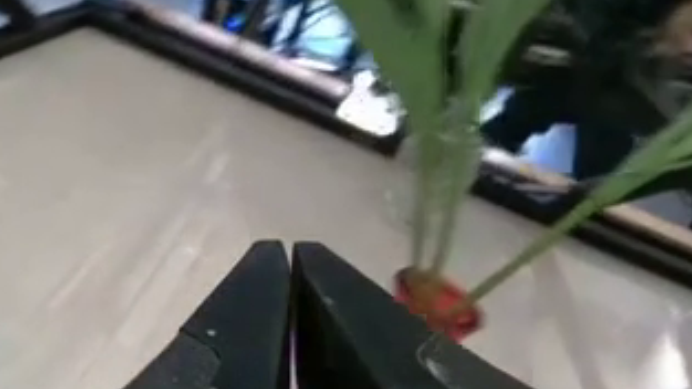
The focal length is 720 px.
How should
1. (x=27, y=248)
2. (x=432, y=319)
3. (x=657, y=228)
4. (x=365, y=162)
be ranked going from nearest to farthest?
(x=432, y=319) < (x=27, y=248) < (x=365, y=162) < (x=657, y=228)

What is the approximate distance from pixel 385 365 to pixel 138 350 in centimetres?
30.7

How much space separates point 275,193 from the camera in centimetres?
55.8

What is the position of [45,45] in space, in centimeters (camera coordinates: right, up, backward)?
(-27.7, 13.7, -61.9)

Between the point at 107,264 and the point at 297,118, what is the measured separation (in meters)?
0.351

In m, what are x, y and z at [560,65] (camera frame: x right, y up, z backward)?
(0.153, 0.096, -0.552)

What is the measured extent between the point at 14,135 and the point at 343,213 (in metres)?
0.257

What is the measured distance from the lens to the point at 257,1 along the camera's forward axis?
195.0 cm

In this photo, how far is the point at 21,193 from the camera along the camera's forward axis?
0.416m

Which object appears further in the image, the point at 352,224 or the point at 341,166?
the point at 341,166

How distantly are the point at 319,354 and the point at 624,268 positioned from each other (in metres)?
0.681

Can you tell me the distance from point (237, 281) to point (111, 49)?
0.649m

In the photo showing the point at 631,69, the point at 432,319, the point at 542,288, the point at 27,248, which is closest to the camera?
the point at 432,319

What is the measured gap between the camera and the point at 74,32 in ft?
2.210

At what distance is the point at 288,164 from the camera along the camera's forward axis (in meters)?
0.612

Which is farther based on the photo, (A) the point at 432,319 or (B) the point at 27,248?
(B) the point at 27,248

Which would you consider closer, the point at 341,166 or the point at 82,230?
the point at 82,230

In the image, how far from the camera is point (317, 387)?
87mm

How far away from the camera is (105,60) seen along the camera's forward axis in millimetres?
644

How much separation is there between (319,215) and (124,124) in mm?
169

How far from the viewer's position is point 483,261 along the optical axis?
1.984ft

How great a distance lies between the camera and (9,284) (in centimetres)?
34.6

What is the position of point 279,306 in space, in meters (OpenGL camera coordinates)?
(-0.008, -0.013, -0.082)
